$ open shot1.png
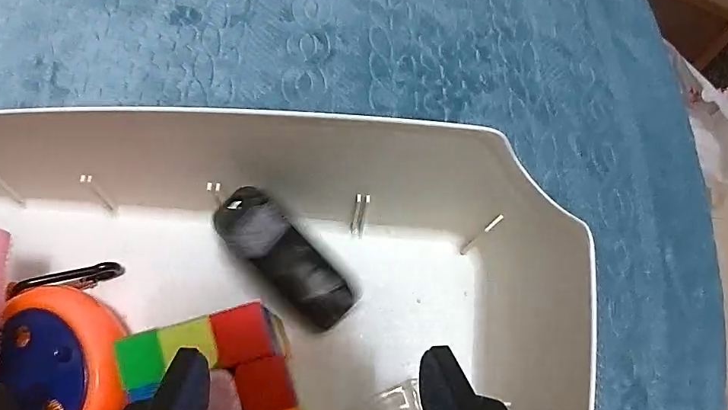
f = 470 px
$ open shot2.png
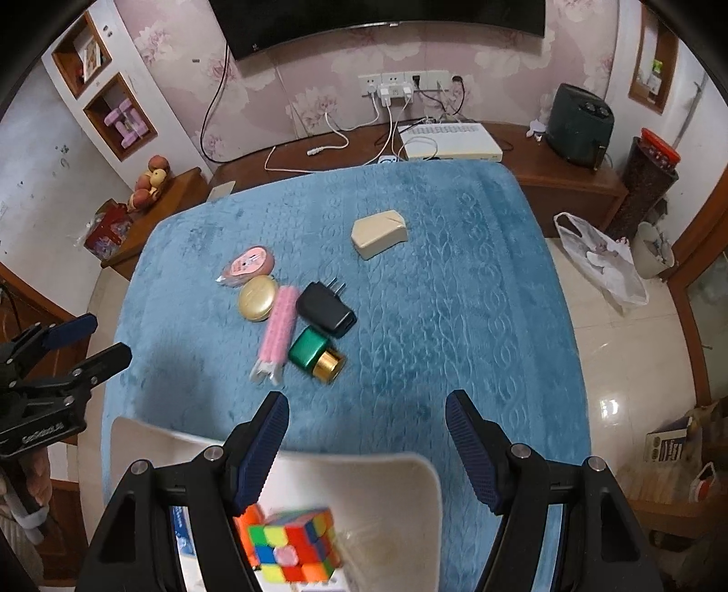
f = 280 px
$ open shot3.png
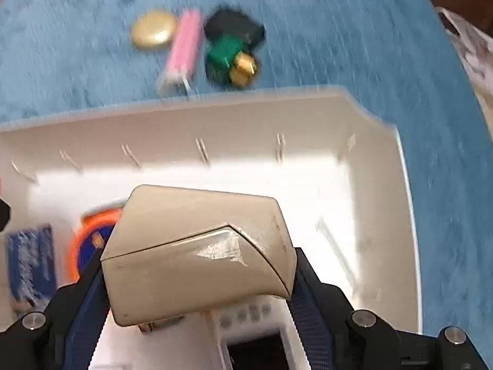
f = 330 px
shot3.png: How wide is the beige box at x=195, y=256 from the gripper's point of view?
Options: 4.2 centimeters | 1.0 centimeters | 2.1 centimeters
4.2 centimeters
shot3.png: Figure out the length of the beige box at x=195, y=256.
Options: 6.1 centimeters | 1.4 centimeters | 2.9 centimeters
6.1 centimeters
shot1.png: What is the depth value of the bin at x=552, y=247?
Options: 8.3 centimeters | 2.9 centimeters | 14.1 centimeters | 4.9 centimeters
14.1 centimeters
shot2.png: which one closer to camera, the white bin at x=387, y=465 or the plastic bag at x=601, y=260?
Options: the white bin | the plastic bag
the white bin
